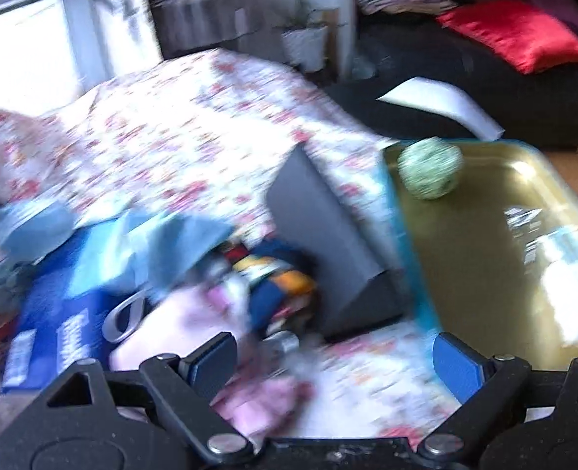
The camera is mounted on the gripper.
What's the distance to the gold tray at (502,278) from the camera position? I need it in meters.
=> 0.277 m
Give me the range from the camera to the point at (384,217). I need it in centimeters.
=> 34.0 cm
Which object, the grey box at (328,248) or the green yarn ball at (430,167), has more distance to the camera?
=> the green yarn ball
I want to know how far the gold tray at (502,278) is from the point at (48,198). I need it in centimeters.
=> 52.5 cm
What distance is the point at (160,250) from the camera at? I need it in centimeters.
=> 22.8 cm
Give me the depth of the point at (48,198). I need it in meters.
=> 0.411 m
